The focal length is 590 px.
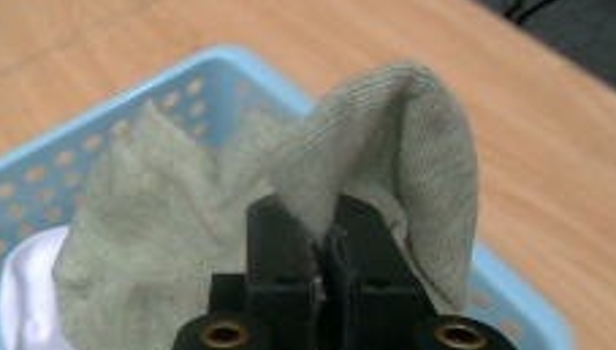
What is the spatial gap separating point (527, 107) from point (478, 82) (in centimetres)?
3.7

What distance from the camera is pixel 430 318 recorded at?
7.7 centimetres

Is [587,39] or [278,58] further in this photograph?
[587,39]

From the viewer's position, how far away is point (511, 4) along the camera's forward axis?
59.97 inches

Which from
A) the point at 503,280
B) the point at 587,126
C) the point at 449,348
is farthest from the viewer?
the point at 587,126

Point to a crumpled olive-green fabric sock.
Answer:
(204,229)

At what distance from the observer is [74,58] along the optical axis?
0.402 m

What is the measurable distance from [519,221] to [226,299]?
0.302 m

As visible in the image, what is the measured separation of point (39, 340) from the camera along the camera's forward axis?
253mm

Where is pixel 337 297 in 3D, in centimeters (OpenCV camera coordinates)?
(0.4, 1.8, 8.5)

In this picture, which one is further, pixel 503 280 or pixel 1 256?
pixel 1 256

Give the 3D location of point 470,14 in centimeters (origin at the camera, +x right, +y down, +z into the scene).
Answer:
(12.4, -12.3, 48.1)

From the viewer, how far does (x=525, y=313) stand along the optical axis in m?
0.226

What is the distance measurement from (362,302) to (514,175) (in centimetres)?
32.7

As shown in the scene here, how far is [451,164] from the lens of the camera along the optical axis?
120 mm

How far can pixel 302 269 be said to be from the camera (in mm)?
84

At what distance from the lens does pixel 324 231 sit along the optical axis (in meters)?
0.104

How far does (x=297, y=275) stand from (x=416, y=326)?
1.8 cm
